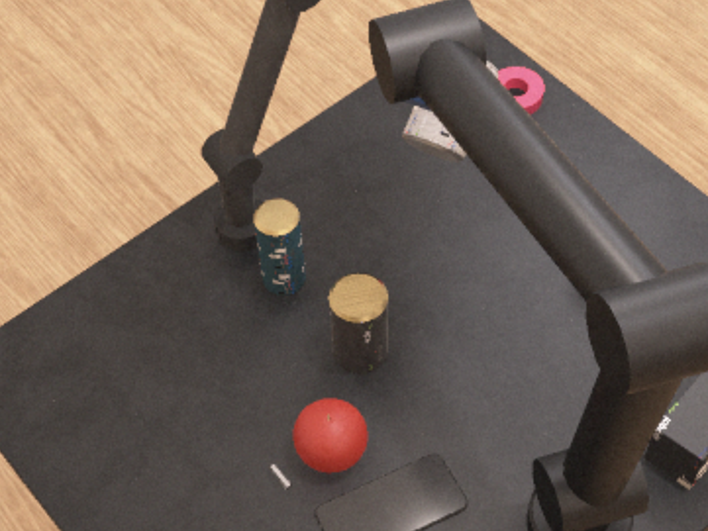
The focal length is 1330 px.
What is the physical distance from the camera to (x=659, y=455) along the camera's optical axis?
146.5 cm

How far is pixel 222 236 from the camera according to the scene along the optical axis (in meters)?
1.651

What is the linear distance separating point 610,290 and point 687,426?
1.470 ft

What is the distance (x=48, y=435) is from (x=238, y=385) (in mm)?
231

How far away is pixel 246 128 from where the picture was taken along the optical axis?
1.513 metres

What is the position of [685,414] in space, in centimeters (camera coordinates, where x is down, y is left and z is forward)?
(16.0, -35.3, 144.1)

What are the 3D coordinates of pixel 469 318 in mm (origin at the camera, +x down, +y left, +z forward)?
(64, -137, 1603)

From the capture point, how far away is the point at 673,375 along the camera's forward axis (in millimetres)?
1033

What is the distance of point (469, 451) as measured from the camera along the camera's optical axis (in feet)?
4.931

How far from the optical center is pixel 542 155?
3.769 ft

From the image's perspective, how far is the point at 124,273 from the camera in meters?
1.653

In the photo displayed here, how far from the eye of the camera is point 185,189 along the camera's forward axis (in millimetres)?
2881

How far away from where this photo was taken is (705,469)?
1470mm

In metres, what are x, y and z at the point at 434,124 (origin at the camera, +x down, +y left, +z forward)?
(-0.154, -0.087, 1.480)
